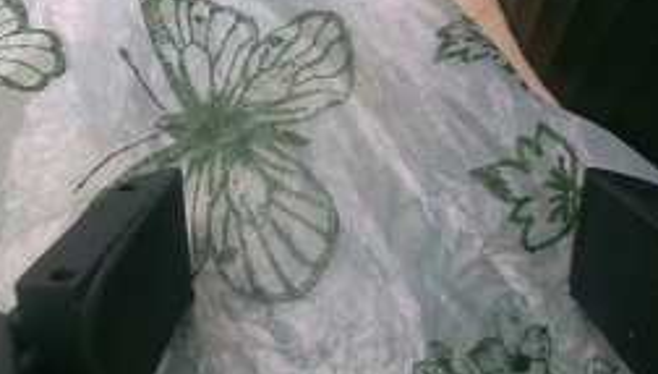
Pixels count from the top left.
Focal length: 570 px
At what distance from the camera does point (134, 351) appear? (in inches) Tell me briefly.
From where the picture was taken, point (134, 351) is about 2.9 inches away.
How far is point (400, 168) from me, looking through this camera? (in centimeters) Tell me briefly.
Point (400, 168) appears at a camera distance of 11.8 centimeters.
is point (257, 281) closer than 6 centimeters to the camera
No.
